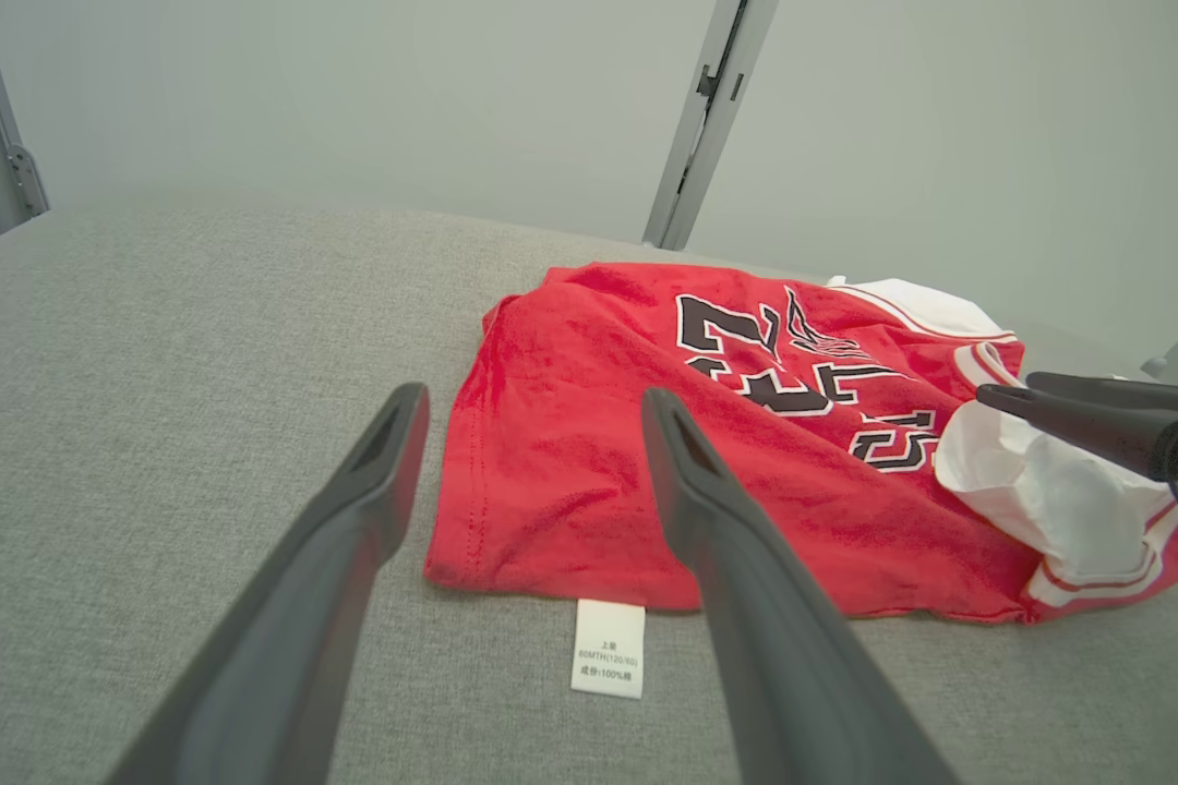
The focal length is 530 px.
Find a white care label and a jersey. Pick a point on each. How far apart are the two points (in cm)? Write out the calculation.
White care label: at (609, 647), depth ~ 19.3 cm
Jersey: at (821, 374), depth ~ 30.9 cm
Offset across the image ~ 17.6 cm
Depth offset = 30.9 - 19.3 = 11.6 cm
Straight-line distance = sqrt(offset across the image**2 + depth offset**2) = sqrt(17.6**2 + 11.6**2) = 21.1 cm
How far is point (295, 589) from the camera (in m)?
0.064
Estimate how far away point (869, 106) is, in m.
0.739
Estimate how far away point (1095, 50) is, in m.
0.677
